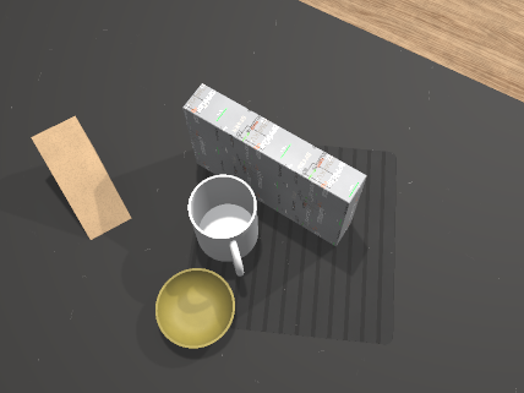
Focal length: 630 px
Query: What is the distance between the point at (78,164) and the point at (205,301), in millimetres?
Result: about 256 mm
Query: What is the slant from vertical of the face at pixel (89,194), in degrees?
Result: about 51°
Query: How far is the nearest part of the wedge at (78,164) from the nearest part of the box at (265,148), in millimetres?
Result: about 121 mm
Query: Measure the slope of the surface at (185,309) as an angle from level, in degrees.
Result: about 0°
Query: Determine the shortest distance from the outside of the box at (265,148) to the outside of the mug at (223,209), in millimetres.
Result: about 20 mm
